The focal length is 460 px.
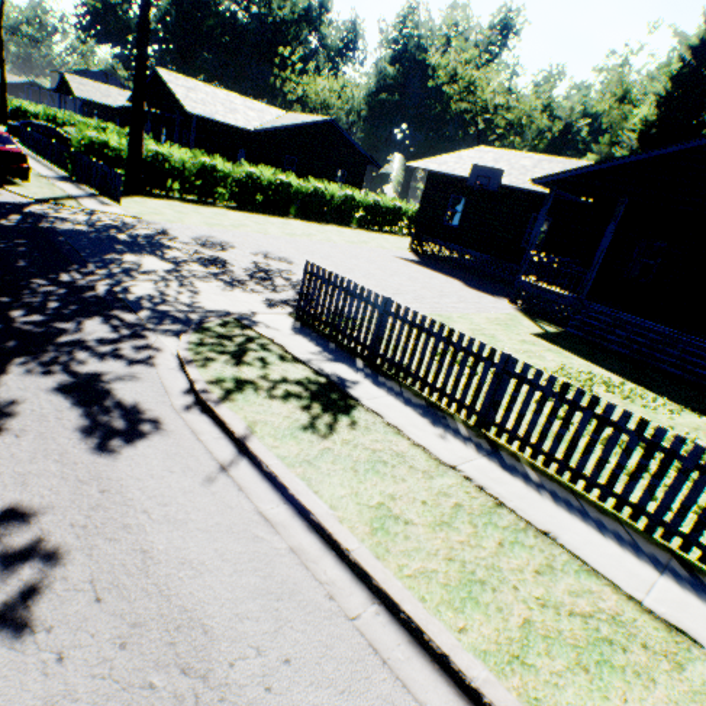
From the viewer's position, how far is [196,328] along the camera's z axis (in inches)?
316

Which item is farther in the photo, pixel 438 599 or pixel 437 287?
pixel 437 287

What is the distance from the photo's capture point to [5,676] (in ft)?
8.42

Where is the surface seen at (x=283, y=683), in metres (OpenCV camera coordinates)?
(-0.45, 2.15, 2.91)

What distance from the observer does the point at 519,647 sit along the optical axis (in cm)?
348

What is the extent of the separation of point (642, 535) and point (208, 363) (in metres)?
6.03

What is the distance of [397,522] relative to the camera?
177 inches

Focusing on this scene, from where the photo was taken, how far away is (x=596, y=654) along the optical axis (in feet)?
11.8

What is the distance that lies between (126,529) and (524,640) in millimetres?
3319

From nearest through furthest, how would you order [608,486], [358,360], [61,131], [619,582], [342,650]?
[342,650] → [619,582] → [608,486] → [358,360] → [61,131]

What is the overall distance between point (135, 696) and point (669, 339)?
55.2 feet

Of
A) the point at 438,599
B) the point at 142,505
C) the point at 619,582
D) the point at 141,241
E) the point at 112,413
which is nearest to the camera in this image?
the point at 438,599

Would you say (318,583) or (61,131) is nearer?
(318,583)

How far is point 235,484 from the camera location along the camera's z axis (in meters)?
4.63

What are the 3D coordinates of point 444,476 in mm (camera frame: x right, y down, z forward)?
(1086, 1477, 5489)

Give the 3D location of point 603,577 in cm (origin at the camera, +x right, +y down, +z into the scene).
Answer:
(245, 220, 447)

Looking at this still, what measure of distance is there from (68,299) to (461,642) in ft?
26.5

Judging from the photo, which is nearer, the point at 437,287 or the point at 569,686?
the point at 569,686

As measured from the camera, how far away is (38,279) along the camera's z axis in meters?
8.65

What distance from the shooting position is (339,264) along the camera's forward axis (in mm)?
17936

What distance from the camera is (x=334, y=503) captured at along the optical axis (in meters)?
4.54

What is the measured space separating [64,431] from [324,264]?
13.2m

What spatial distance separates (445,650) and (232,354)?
527cm
